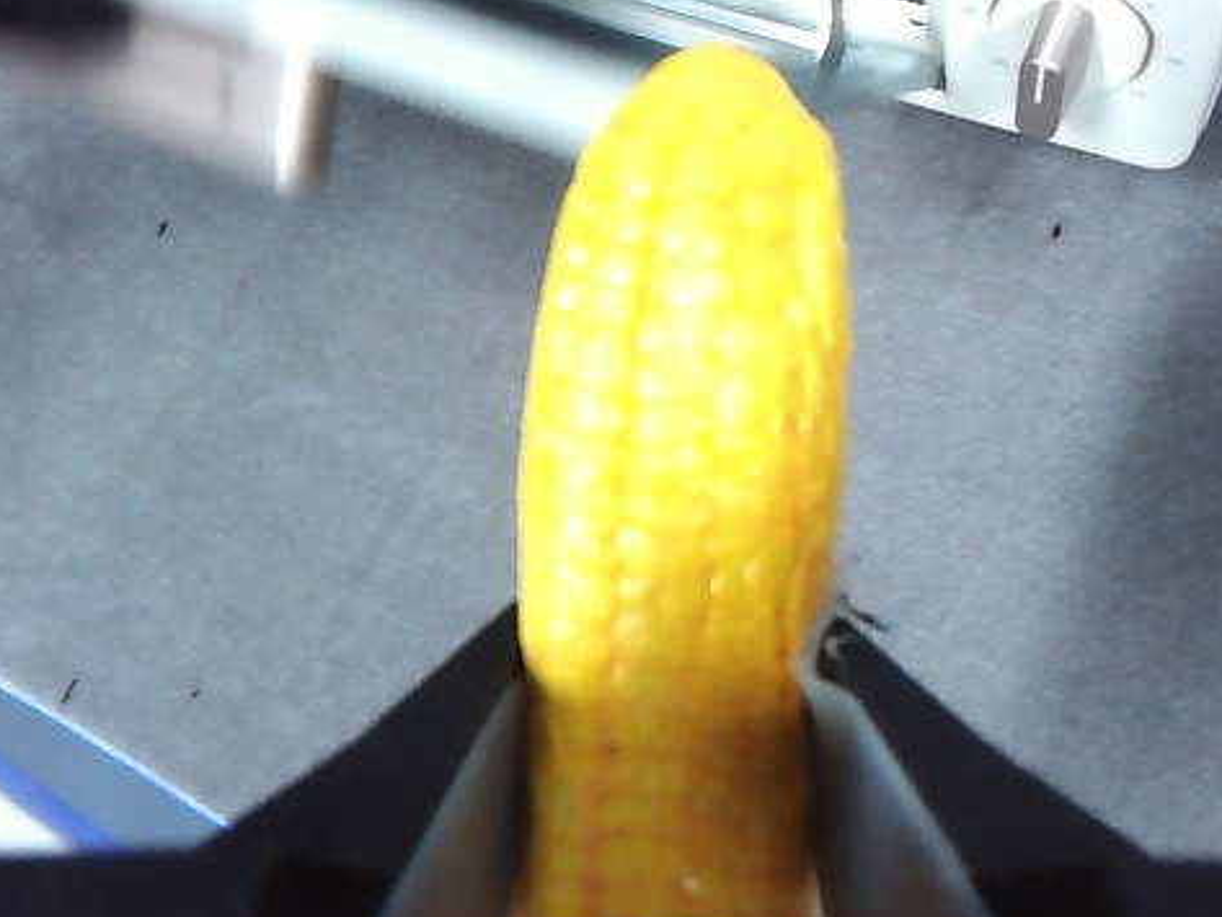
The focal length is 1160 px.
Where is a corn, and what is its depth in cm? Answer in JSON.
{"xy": [683, 453], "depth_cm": 10.5}
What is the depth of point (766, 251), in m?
0.108
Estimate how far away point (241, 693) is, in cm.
35.6
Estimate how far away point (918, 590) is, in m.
0.318
